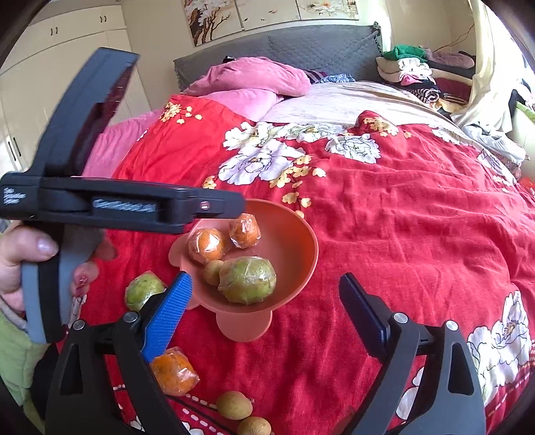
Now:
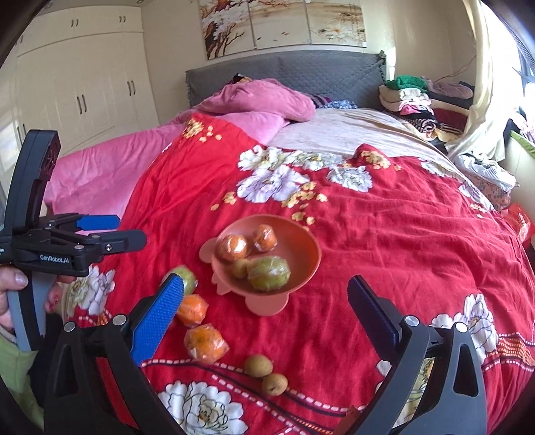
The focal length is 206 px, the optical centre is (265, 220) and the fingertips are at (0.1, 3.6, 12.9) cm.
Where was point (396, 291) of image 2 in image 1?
[424, 299]
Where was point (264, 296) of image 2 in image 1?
[240, 314]
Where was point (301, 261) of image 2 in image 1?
[293, 260]
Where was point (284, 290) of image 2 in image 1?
[268, 305]
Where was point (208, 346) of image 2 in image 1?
[171, 379]
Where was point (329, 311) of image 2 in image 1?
[330, 334]
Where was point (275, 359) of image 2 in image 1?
[256, 397]
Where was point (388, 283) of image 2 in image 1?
[413, 287]
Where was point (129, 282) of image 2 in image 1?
[100, 293]
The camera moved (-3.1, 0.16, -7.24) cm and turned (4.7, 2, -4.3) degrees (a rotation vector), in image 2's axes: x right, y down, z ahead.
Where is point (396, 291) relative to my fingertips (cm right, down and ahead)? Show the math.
In image 1: (424, 299)
Lens distortion: too large to triangulate
Depth by eye ≈ 19.0 cm
Right of the camera ≈ 15.0 cm
Down from the camera ≈ 8.2 cm
From the fingertips = (right, down, depth) - fingertips = (15.0, 8.2, 19.0) - (0.1, 3.6, 12.9) = (14.9, 4.6, 6.1) cm
Would the fingertips close on that exact spot? no
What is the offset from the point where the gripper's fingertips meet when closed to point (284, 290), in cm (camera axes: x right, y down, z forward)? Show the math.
In image 1: (268, 305)
Lens distortion: small
With the camera's turn undone = (268, 305) rotated by (-4.7, -2, 4.3) degrees = (254, 325)
Shift in y = 325 - 290 = 35 px
Pixels from centre = 325 - 220 = 105 px
Depth = (focal length · move down - pixels from centre · move ahead) / shift = (206 · 0.16 - 105 · (-7.24)) / 35 = (32.96 - (-760.2)) / 35 = 793.16 / 35 = 22.7 cm
Right of the camera ≈ 2.2 cm
Down from the camera ≈ 8.2 cm
From the fingertips = (right, down, depth) - fingertips = (2.2, 8.2, 22.7) - (0.1, 3.6, 12.9) = (2.1, 4.6, 9.8) cm
Would the fingertips close on that exact spot? no
